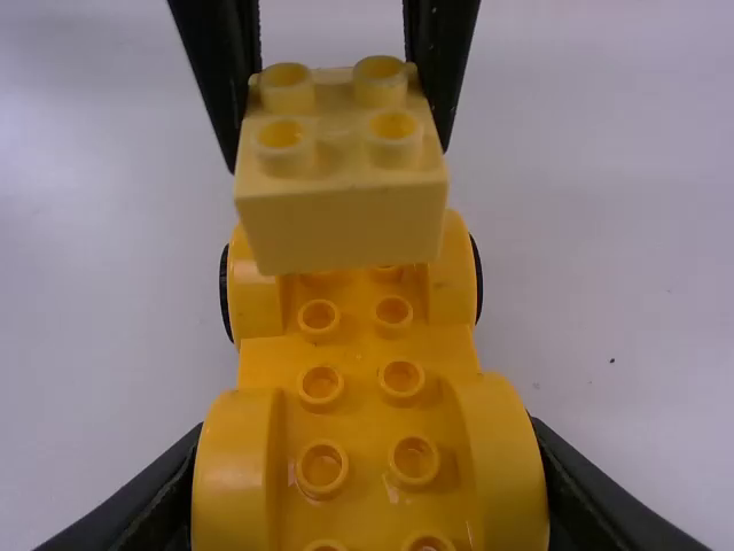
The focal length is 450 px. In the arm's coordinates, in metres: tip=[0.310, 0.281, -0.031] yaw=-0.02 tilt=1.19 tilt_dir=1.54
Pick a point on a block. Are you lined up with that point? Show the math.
Block: at (344, 219)
Where the gripper would land, going straight down: (371, 445)
Gap right in the image ≈ -0.005 m
Gap up in the image ≈ 0.017 m
Image right, in the arm's axes = (cos(yaw), sin(yaw)) = (cos(-0.02), sin(-0.02)) = (1.000, -0.020)
Image up, in the arm's axes = (-sin(yaw), cos(yaw)) = (0.020, 1.000)
Move = gap right · image right + gap up · image up = -0.005 · (1.000, -0.020) + 0.017 · (0.020, 1.000) = (-0.005, 0.017) m
Target = tip + move = (0.310, 0.281) + (-0.005, 0.017) = (0.305, 0.298) m
Length of the move = √((-0.005)² + 0.017²) = 0.018 m
Lined up (within 0.02 m)? 0.018 < 0.02, so yes
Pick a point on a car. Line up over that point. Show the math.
Car: at (359, 350)
Where the gripper would land, going straight down: (371, 445)
Gap right in the image ≈ -0.003 m
Gap up in the image ≈ 0.016 m
Image right, in the arm's axes = (cos(yaw), sin(yaw)) = (cos(-0.02), sin(-0.02)) = (1.000, -0.020)
Image up, in the arm's axes = (-sin(yaw), cos(yaw)) = (0.020, 1.000)
Move = gap right · image right + gap up · image up = -0.003 · (1.000, -0.020) + 0.016 · (0.020, 1.000) = (-0.003, 0.016) m
Target = tip + move = (0.310, 0.281) + (-0.003, 0.016) = (0.307, 0.297) m
Length of the move = √((-0.003)² + 0.016²) = 0.016 m
Already lined up (within 0.02 m)? 0.016 < 0.02, so yes
